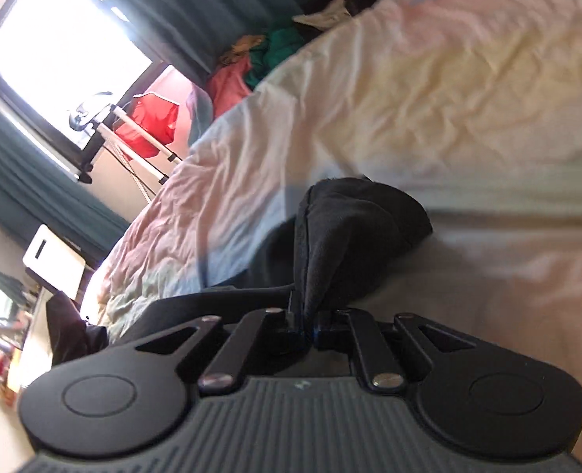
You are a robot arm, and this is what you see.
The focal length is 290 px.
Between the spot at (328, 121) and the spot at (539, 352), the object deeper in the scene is the spot at (328, 121).
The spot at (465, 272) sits 19.6cm from the camera.
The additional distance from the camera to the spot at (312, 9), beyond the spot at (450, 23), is 92.6cm.
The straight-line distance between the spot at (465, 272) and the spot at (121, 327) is 60.7cm.
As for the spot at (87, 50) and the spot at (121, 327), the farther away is the spot at (87, 50).
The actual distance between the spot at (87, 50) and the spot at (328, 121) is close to 185.0cm.
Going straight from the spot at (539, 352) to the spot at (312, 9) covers 181.8cm.
